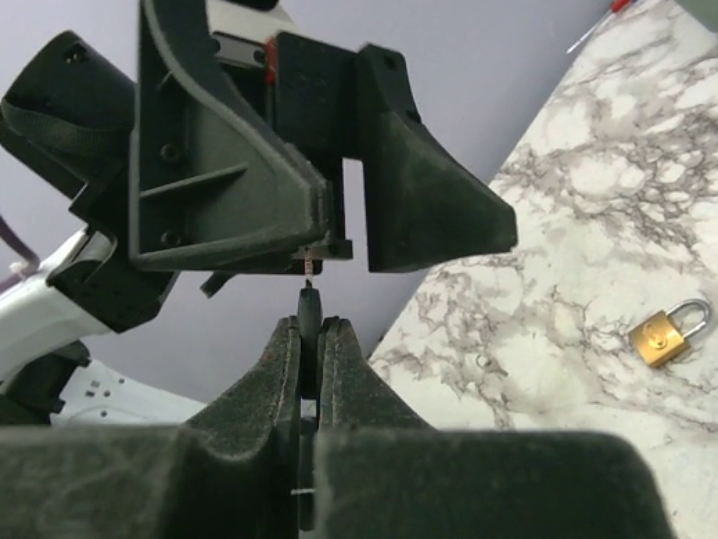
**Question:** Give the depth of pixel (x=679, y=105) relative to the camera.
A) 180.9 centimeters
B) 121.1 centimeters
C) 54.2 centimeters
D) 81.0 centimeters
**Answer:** C

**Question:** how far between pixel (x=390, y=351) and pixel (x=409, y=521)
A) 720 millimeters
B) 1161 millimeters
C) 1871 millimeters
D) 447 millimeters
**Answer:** A

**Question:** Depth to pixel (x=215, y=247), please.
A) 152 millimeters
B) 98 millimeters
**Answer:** A

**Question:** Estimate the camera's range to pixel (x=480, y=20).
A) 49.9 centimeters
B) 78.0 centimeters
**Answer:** B

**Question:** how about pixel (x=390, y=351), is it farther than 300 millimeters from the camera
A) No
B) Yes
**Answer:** B

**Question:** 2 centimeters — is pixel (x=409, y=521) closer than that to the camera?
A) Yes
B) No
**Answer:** B

